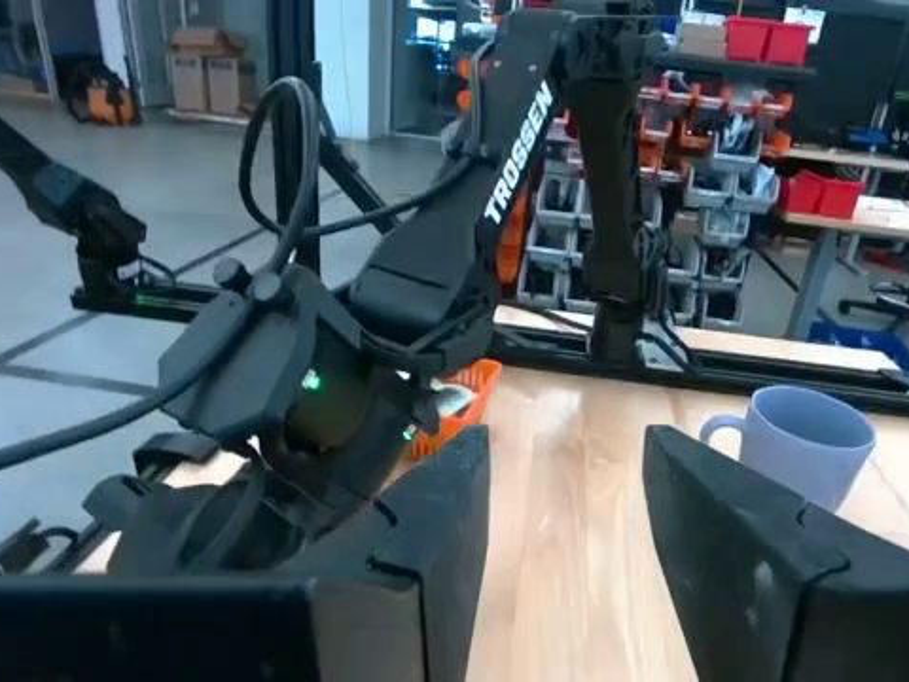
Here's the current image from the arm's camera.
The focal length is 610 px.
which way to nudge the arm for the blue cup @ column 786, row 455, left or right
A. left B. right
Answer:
B.
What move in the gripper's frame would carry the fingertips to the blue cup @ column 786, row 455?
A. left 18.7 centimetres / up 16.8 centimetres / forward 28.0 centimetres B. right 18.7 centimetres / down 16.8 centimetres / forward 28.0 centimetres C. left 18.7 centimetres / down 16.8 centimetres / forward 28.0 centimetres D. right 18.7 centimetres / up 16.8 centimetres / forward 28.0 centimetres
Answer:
B.
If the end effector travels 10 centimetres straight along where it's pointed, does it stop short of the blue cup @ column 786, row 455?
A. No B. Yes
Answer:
B.
